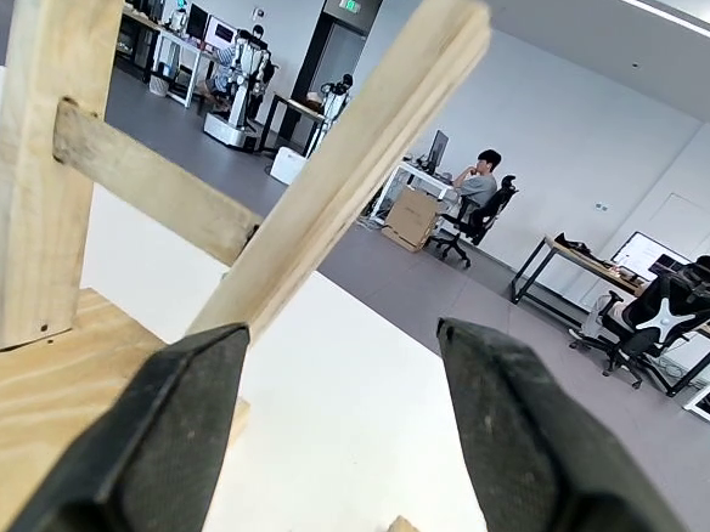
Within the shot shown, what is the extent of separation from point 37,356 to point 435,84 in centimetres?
23.1

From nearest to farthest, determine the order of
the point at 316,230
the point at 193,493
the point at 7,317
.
the point at 193,493 < the point at 316,230 < the point at 7,317

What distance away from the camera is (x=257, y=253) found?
0.428 feet

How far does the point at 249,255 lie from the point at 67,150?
0.316 feet

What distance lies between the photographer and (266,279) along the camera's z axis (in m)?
0.131

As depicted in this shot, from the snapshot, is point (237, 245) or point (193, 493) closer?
point (193, 493)

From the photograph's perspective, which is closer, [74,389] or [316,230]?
[316,230]

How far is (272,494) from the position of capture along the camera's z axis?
0.194 metres

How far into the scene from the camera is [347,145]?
0.407 ft

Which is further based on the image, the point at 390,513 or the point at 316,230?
the point at 390,513

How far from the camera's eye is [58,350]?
19.9 cm

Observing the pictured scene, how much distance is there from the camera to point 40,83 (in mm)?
145

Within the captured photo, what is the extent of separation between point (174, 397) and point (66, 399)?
0.558ft

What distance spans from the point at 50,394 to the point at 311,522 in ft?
0.487

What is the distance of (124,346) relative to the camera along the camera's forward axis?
0.724 ft

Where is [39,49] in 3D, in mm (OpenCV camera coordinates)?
(-116, -80, 139)

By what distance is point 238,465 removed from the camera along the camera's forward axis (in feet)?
0.656

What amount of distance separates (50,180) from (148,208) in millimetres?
54

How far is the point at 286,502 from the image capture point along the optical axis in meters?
0.194

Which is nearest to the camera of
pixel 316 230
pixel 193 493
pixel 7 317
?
pixel 193 493

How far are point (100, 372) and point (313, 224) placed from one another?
164 millimetres

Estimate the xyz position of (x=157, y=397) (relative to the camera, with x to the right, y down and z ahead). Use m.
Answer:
(-0.033, 0.022, 0.060)

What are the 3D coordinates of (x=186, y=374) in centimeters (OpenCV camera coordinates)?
(-3.1, 2.0, 6.7)
